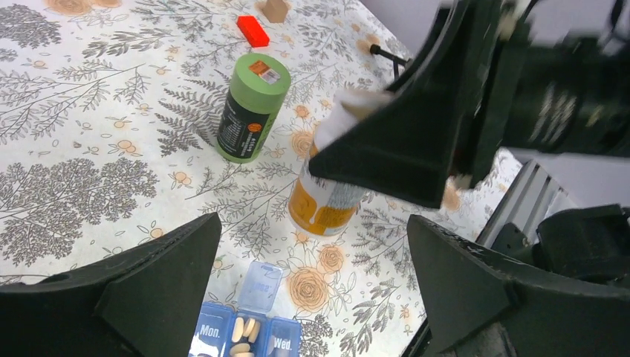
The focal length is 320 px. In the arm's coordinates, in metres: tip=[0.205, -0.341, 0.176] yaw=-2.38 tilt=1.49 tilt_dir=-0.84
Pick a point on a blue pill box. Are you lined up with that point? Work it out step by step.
Blue pill box: at (276, 343)
Where the gripper would land, going straight down: (242, 297)
Gap right in the image ≈ 0.031 m
Gap up in the image ≈ -0.033 m
Image right, in the arm's axes = (cos(yaw), sin(yaw)) = (cos(-2.38), sin(-2.38)) = (-0.724, -0.690)
Image up, in the arm's axes = (-sin(yaw), cos(yaw)) = (0.690, -0.724)
Move = gap right * image right + gap up * image up = 0.031 * (-0.724, -0.690) + (-0.033) * (0.690, -0.724) = (-0.045, 0.003) m
New position = tip + move = (0.205, -0.341) + (-0.045, 0.003) = (0.160, -0.338) m
Length of the move = sqrt((-0.045)^2 + 0.003^2) = 0.045 m
Lined up (within 0.02 m)? 0.045 >= 0.02, so no
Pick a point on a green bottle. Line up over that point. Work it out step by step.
Green bottle: at (261, 77)
Where the gripper would land, going straight down: (242, 297)
Gap right in the image ≈ -0.026 m (measured parallel to the ground, though from here the point appears right of the landing spot)
Gap up in the image ≈ 0.155 m
Image right, in the arm's axes = (cos(yaw), sin(yaw)) = (cos(-2.38), sin(-2.38)) = (-0.724, -0.690)
Image up, in the arm's axes = (-sin(yaw), cos(yaw)) = (0.690, -0.724)
Move = gap right * image right + gap up * image up = -0.026 * (-0.724, -0.690) + 0.155 * (0.690, -0.724) = (0.126, -0.094) m
New position = tip + move = (0.205, -0.341) + (0.126, -0.094) = (0.331, -0.435) m
Length of the move = sqrt(0.126^2 + (-0.094)^2) = 0.157 m
Lined up before moving (within 0.02 m)? 0.157 >= 0.02, so no
